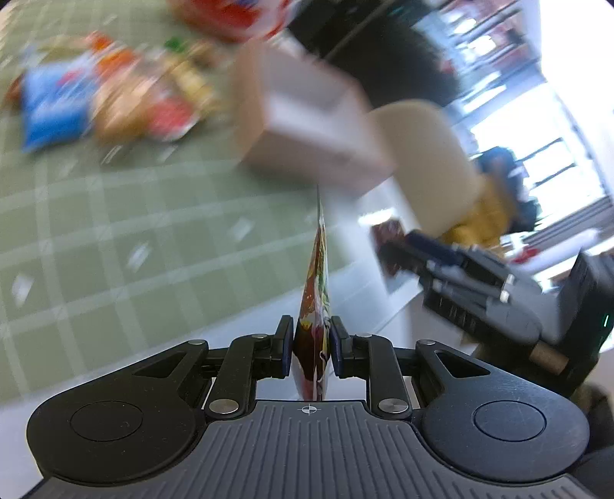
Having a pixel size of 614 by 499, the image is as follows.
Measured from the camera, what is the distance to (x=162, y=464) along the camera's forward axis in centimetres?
3.9

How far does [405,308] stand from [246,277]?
23.1 centimetres

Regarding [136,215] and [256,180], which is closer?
[136,215]

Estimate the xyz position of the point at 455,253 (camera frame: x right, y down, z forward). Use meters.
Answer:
(0.132, 0.000, 0.234)

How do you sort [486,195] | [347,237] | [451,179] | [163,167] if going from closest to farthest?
[163,167]
[347,237]
[451,179]
[486,195]

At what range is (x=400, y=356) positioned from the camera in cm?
8.9

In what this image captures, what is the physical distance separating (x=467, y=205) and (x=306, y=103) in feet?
1.602

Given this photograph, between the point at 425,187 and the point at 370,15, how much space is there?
196.5 centimetres

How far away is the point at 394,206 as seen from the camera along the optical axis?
42.1 centimetres

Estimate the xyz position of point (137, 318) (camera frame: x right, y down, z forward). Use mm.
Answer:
(-118, 45, 171)

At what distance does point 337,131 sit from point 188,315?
14.69 inches

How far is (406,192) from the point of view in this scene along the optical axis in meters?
0.730

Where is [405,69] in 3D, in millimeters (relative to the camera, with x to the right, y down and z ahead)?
(707, -1336, 1680)

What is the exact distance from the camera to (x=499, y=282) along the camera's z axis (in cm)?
20.6

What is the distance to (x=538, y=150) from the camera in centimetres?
298.5

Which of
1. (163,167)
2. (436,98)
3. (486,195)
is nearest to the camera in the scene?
(163,167)

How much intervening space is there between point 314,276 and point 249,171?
197 mm

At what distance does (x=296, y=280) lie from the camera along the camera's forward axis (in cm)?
27.3

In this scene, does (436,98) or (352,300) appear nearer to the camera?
(352,300)

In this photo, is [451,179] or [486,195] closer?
[451,179]

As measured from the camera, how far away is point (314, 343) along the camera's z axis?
11.4 cm

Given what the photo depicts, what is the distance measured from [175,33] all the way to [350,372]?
1.548ft

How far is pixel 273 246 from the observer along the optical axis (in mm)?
271
